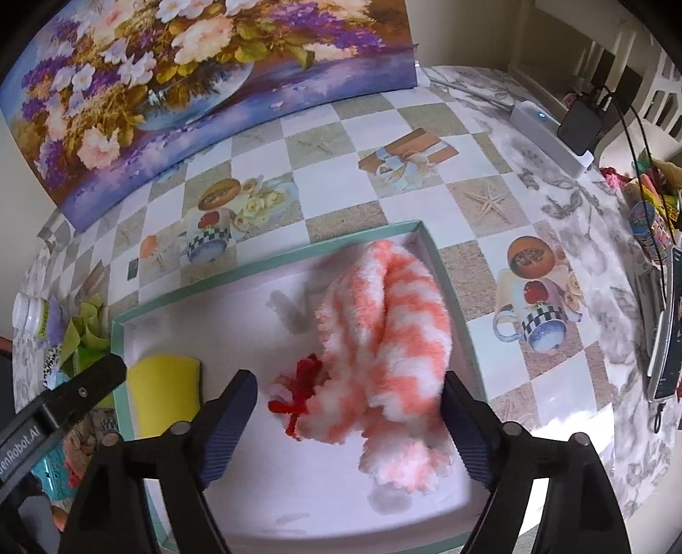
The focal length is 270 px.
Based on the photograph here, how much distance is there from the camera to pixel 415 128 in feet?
0.845

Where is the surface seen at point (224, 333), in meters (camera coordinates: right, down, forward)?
(-0.094, 0.044, 0.201)

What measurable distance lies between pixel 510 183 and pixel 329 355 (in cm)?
23.9

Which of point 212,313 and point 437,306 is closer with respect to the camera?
point 437,306

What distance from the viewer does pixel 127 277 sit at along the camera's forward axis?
0.246 meters

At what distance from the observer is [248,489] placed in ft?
0.500

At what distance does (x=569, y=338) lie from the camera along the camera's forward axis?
16.2 centimetres

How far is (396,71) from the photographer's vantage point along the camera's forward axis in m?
0.270

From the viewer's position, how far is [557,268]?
0.184m

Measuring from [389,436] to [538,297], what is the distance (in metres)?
0.174

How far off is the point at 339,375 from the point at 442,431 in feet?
0.178

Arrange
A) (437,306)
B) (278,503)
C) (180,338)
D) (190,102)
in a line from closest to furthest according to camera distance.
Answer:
(437,306) → (278,503) → (180,338) → (190,102)

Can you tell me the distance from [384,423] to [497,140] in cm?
30.8

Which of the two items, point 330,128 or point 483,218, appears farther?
point 330,128

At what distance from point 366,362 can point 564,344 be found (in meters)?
0.180

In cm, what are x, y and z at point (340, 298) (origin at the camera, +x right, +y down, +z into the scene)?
(0.0, 1.1, 13.8)

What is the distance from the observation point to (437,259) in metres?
0.172

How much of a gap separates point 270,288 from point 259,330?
1.33 inches

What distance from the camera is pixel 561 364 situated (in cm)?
15.6

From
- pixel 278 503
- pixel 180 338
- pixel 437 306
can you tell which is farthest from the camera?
pixel 180 338

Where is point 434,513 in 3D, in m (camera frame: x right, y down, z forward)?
(0.068, 0.168, 0.130)

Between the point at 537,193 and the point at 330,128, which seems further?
the point at 330,128

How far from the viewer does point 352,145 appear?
10.11 inches
